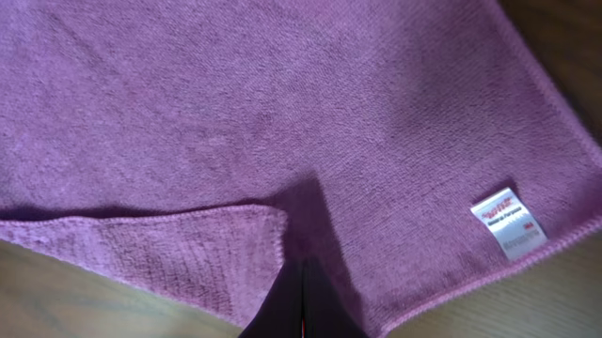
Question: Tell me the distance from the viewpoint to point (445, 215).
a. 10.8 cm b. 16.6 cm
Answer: b

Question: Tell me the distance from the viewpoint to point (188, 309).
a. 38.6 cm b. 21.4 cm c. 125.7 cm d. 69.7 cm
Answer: b

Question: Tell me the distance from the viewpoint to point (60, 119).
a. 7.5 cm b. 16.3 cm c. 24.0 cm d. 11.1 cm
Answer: b

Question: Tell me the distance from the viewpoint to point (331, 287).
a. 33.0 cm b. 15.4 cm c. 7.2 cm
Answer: c

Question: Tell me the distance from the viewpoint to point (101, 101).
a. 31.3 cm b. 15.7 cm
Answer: b

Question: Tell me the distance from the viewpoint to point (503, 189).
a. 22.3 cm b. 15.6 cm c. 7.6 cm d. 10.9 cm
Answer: b

